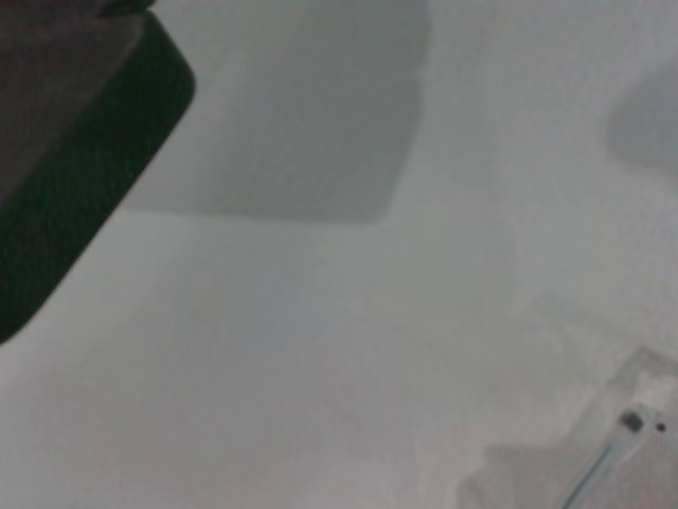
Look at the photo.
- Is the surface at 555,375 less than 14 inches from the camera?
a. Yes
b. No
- a.
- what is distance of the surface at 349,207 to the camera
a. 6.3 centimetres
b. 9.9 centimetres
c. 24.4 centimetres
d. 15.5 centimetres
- c.
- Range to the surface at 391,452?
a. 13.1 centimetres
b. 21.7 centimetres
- b.
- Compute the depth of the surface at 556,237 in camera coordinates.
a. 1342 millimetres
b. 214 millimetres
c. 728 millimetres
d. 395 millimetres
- b.
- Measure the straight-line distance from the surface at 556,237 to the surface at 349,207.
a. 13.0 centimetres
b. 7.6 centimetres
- b.
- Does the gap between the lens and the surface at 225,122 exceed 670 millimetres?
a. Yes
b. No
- b.
